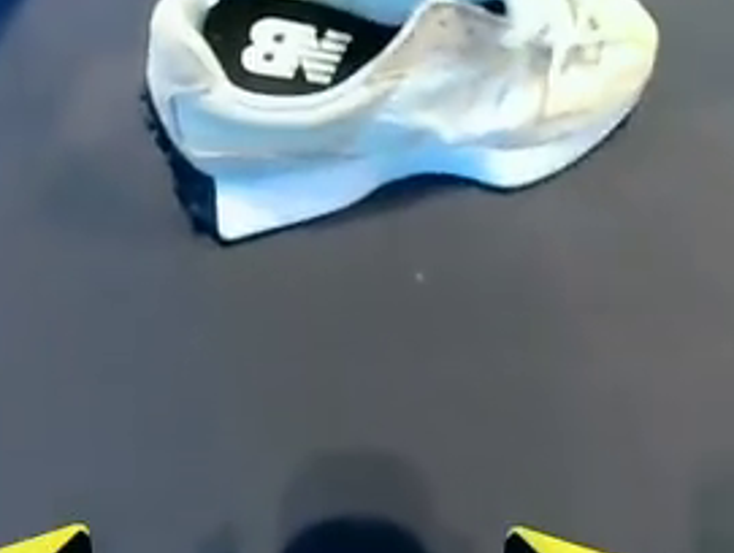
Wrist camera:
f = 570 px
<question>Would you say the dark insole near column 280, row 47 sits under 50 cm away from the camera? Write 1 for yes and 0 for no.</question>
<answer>1</answer>
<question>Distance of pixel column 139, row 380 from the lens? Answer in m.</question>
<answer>0.263 m.</answer>
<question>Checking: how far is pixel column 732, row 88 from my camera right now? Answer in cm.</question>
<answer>34.4 cm.</answer>
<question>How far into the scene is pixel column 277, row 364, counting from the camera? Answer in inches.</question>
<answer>10.5 in.</answer>
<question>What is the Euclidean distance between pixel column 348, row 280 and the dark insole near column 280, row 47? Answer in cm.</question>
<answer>11.8 cm.</answer>
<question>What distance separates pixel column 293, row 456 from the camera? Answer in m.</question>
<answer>0.251 m.</answer>
